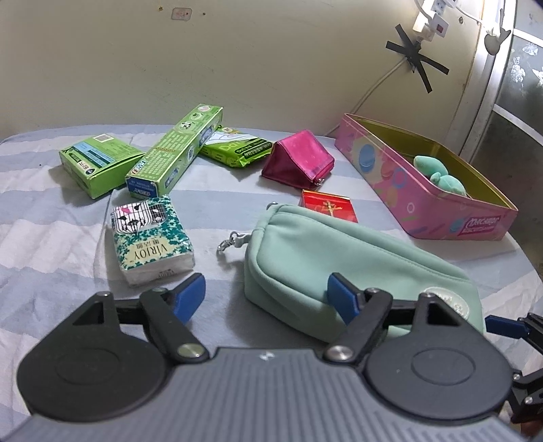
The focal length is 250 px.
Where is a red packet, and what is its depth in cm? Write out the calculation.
Pixel: (336, 206)
Opposite edges: (301, 197), (353, 210)
Apparent size = √((353 - 301)² + (210 - 197)²) = 54 px
Physical size ≈ 5.7 cm
Distance from the camera = focal length · physical size / apparent size = 250 · 5.7 / 54 = 26.4 cm
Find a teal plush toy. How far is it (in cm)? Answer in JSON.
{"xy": [447, 183], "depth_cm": 29.4}
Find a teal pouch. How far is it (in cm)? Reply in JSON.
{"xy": [295, 247], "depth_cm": 16.7}
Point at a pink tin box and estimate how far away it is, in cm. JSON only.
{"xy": [381, 151], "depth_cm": 32.7}
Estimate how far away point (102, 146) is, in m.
0.255
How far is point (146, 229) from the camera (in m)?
0.183
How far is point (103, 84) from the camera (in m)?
0.331
